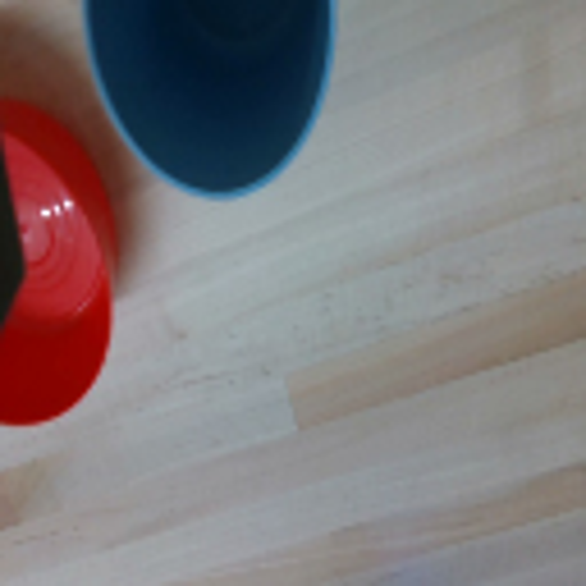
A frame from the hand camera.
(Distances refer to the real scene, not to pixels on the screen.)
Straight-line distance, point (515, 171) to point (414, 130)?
0.057 meters
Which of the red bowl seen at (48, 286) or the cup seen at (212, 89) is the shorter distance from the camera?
The cup
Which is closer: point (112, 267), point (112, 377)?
Point (112, 267)
